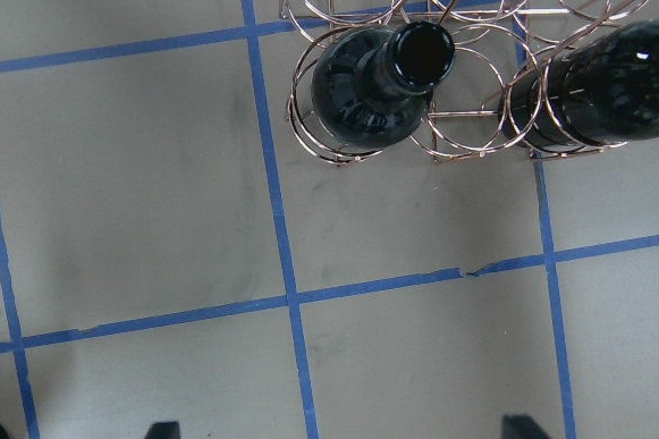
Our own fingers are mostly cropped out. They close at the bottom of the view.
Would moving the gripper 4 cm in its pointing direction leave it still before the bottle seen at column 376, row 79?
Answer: Yes.
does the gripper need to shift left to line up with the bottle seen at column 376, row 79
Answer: No.
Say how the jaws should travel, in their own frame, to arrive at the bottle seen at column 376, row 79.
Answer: Right 2.5 cm, then up 12.4 cm, then forward 10.1 cm.
